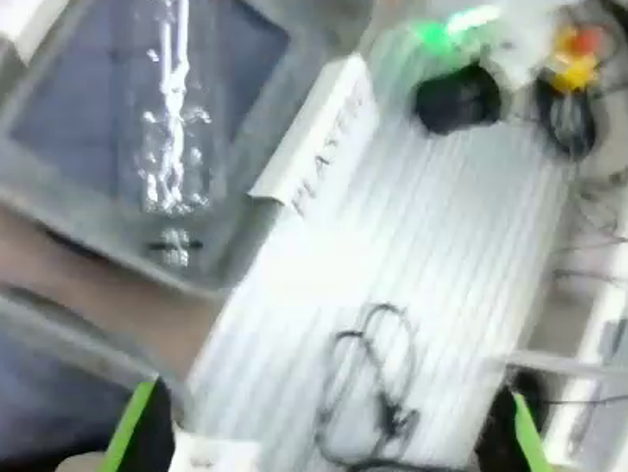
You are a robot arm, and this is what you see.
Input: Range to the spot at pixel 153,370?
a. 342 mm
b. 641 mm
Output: a
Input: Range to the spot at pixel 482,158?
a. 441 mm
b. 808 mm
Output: b
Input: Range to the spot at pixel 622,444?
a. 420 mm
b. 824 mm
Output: b
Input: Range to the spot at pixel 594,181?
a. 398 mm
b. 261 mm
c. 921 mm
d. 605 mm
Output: c
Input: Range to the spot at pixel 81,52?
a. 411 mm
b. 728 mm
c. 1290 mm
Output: a
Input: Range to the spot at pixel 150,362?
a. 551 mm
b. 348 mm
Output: b
